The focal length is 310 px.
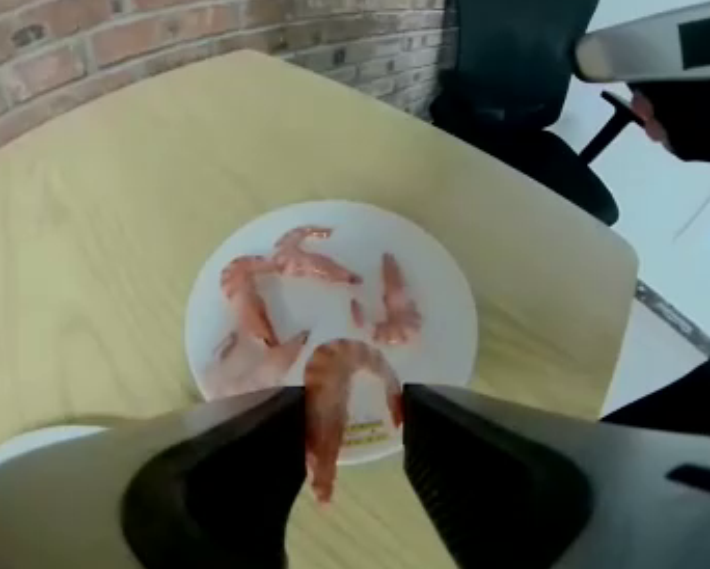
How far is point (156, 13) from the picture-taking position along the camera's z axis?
0.29 metres

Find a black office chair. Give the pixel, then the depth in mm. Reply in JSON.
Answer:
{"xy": [524, 7], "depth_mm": 620}

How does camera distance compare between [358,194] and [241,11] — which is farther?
[241,11]

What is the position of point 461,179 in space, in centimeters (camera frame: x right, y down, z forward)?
(9.2, -8.8, 24.9)

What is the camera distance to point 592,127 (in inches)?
35.03

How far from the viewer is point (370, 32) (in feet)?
1.92

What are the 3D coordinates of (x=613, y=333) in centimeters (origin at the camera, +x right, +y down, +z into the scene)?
(17.1, 3.8, 17.7)

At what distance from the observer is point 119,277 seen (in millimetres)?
174

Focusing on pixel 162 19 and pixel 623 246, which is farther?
pixel 162 19

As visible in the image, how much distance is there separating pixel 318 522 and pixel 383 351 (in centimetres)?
8.4

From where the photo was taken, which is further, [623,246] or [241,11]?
[241,11]

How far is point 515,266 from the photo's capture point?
20.1 cm

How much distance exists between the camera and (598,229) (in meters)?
0.23

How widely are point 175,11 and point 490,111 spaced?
573mm

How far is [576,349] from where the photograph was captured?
170 mm

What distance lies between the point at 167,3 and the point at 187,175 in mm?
326

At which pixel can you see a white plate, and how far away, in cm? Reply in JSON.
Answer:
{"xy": [443, 320], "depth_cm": 16.8}

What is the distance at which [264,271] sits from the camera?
0.18 metres

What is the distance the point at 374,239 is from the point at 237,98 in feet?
0.87
